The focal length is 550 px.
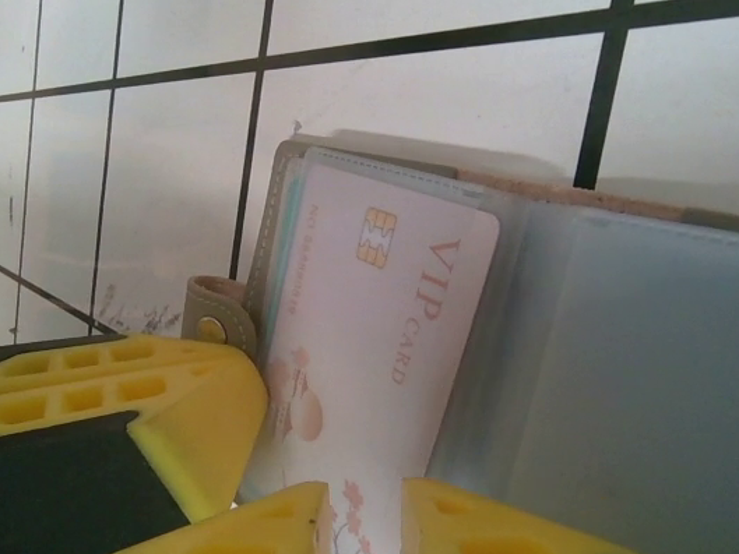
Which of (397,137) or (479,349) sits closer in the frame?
(479,349)

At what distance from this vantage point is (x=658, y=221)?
86 mm

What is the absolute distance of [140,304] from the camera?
0.205m

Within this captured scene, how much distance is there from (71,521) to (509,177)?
0.106 m

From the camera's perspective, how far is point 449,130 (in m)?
0.117

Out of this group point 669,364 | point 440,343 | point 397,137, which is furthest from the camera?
point 397,137

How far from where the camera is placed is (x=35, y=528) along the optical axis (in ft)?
0.321

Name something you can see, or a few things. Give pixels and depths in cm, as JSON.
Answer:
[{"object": "VIP card", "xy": [376, 314], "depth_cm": 11.4}]

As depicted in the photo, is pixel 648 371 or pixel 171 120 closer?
pixel 648 371

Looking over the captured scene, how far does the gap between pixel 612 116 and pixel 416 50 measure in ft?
0.155

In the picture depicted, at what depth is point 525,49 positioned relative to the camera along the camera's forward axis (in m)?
0.106

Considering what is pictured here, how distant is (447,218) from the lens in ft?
0.343

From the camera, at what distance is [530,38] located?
0.106m

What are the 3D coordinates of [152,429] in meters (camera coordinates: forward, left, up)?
(0.105, 0.042, -0.030)

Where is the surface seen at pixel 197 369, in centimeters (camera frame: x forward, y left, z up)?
(12.8, 4.1, -2.2)

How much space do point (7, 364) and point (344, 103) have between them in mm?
103

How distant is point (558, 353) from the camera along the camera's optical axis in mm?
91

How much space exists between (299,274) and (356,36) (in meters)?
0.059
